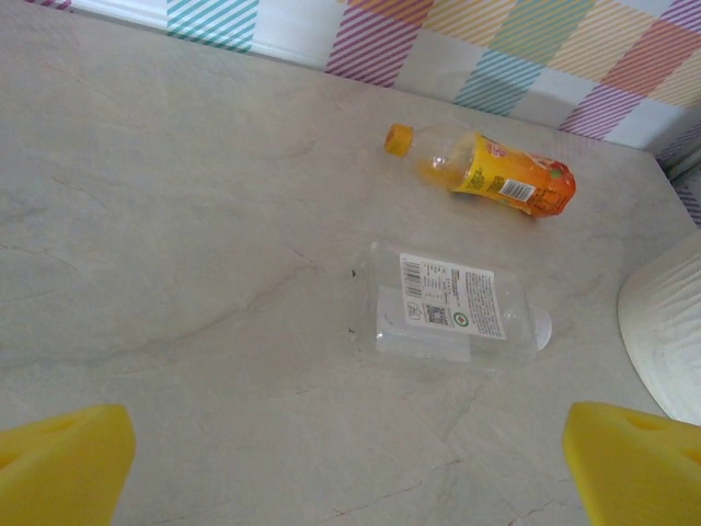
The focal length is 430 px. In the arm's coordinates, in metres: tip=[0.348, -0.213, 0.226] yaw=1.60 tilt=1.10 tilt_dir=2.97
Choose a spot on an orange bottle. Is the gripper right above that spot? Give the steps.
Orange bottle: at (498, 175)
Where the gripper would land: (222, 512)
Gap right in the image: about 0.220 m
Gap up in the image: about 0.292 m
Image right, in the arm's axes = (cos(yaw), sin(yaw)) = (cos(1.60), sin(1.60)) = (-0.029, 1.000)
Image up, in the arm's axes = (-sin(yaw), cos(yaw)) = (-1.000, -0.029)
Move = gap right * image right + gap up * image up = 0.220 * (-0.029, 1.000) + 0.292 * (-1.000, -0.029) = (-0.298, 0.212) m
Target = tip + move = (0.348, -0.213) + (-0.298, 0.212) = (0.050, -0.001) m
Length of the move = sqrt((-0.298)^2 + 0.212^2) = 0.366 m
Lined up (within 0.02 m)? 0.366 >= 0.02, so no
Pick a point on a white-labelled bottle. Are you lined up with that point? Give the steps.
White-labelled bottle: at (450, 312)
Where the gripper would land: (222, 512)
Gap right in the image: about 0.139 m
Gap up in the image: about 0.126 m
Image right, in the arm's axes = (cos(yaw), sin(yaw)) = (cos(1.60), sin(1.60)) = (-0.029, 1.000)
Image up, in the arm's axes = (-sin(yaw), cos(yaw)) = (-1.000, -0.029)
Move = gap right * image right + gap up * image up = 0.139 * (-0.029, 1.000) + 0.126 * (-1.000, -0.029) = (-0.130, 0.135) m
Target = tip + move = (0.348, -0.213) + (-0.130, 0.135) = (0.218, -0.078) m
Length of the move = sqrt((-0.130)^2 + 0.135^2) = 0.187 m
Lined up (within 0.02 m)? 0.187 >= 0.02, so no
